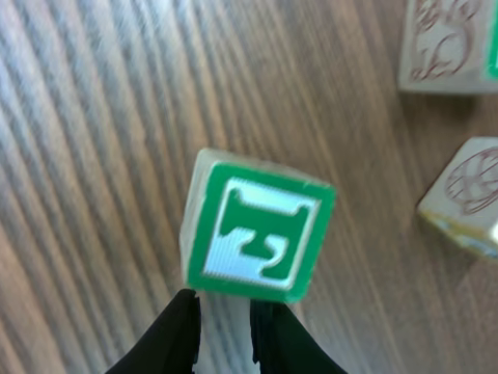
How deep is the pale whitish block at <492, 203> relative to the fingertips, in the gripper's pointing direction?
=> 10 millimeters
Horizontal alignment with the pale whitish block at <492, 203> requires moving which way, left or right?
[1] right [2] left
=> 1
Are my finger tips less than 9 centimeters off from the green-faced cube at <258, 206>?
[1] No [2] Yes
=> 2
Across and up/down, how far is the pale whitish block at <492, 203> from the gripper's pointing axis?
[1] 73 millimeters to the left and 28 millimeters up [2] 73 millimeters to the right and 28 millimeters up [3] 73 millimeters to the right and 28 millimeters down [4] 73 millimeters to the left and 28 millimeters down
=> 2
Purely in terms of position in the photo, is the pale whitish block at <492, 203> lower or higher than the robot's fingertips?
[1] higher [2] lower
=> 1
